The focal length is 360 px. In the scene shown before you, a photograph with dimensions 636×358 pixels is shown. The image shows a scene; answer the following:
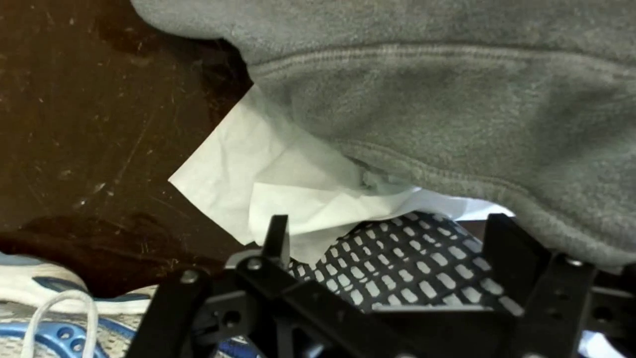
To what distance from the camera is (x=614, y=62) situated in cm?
9.6

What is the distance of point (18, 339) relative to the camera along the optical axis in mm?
167

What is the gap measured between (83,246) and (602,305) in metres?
0.262

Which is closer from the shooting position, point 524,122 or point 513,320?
point 513,320

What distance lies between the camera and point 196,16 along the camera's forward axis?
0.502 ft

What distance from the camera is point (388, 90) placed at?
137 millimetres

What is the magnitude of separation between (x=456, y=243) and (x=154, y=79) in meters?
0.184

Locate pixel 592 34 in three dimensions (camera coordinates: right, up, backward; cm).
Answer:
(7.3, 3.9, -9.8)

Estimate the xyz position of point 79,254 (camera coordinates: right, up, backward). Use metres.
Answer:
(-0.151, -0.046, -0.228)

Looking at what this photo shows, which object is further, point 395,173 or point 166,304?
point 395,173

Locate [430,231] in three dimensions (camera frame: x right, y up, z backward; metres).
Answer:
(0.058, -0.027, -0.193)

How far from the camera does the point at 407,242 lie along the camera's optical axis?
0.634 ft

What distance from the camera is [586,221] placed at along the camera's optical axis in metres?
0.108

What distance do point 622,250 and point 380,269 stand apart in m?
0.102

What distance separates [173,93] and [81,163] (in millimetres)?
69

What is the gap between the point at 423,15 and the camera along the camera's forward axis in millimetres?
120

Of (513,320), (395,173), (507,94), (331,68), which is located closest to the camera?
(513,320)

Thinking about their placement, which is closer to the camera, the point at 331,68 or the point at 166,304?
the point at 166,304

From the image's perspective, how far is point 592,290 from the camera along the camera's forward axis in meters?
0.099

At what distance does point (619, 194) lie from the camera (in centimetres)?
10.2

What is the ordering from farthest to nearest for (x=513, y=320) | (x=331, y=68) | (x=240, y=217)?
(x=240, y=217) > (x=331, y=68) > (x=513, y=320)

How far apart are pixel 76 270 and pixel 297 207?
14.8cm

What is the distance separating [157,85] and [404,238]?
162 mm
